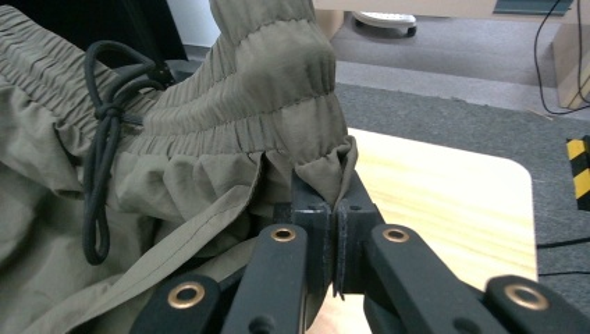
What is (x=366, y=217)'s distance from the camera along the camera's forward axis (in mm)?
79

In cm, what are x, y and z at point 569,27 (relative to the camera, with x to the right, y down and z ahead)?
(124.3, -63.0, 136.0)

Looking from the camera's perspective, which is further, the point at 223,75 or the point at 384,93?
the point at 384,93

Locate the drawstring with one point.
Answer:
(105, 167)

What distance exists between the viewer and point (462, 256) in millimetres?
278

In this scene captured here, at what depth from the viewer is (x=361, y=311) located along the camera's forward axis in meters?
0.258

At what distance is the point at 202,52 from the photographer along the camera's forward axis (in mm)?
1786

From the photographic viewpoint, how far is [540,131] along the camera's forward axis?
1.146 metres

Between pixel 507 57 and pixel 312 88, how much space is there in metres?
1.827

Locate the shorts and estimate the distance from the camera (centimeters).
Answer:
(266, 105), 8.9 centimeters

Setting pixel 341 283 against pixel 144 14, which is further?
pixel 144 14

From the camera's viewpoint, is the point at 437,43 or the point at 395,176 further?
the point at 437,43

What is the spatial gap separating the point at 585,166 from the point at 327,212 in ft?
4.409

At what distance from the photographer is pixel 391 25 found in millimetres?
1725

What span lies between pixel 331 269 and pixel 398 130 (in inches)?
48.92

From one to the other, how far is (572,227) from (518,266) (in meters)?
0.895

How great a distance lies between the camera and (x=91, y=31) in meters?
1.330

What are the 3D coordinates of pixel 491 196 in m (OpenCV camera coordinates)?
(0.208, 0.032, 0.316)

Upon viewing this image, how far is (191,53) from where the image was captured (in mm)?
1807
